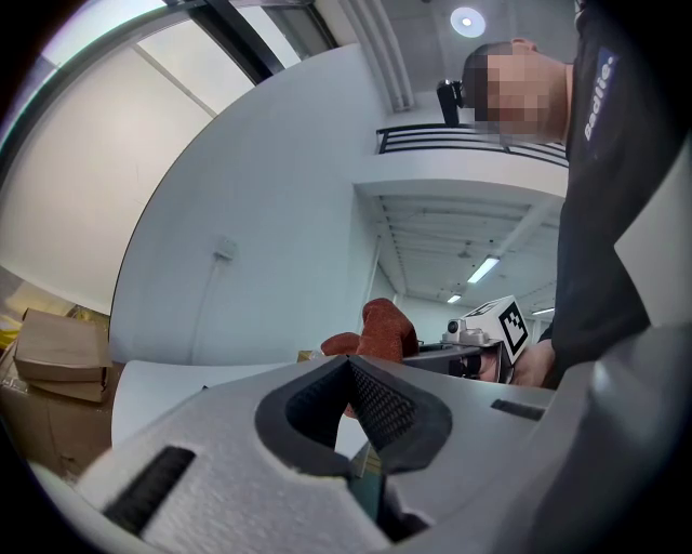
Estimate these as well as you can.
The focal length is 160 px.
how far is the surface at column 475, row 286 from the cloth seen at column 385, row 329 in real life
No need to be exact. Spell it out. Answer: Four hundred fifty-seven centimetres
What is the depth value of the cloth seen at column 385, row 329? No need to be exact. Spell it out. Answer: Sixteen centimetres
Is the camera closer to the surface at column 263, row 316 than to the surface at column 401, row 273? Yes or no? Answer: Yes
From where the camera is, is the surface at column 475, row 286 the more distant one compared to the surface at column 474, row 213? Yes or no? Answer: Yes
